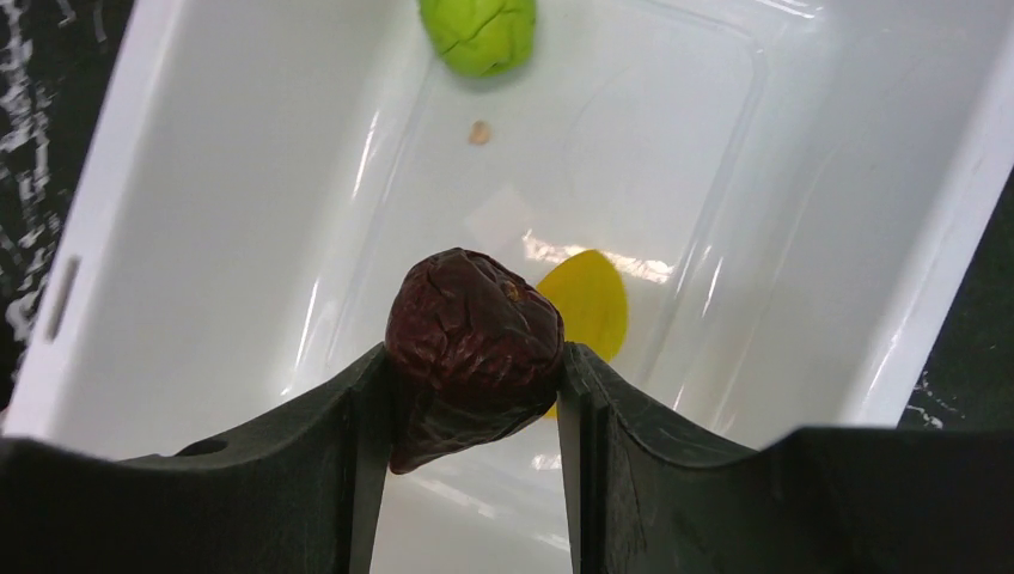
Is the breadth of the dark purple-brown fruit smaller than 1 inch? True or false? false
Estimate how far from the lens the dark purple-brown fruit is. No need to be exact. 5 inches
